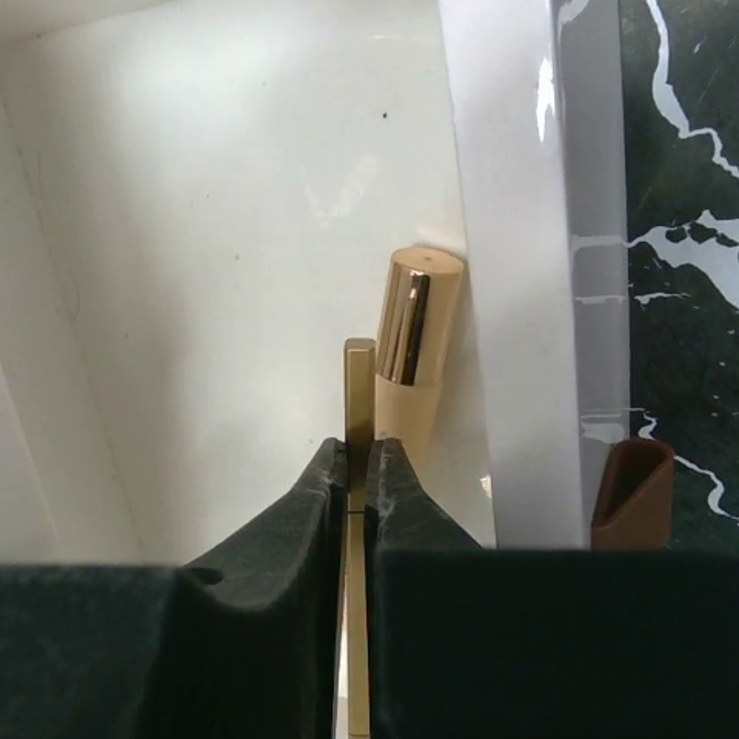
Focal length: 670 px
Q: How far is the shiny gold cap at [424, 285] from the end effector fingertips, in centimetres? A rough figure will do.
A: approx. 4cm
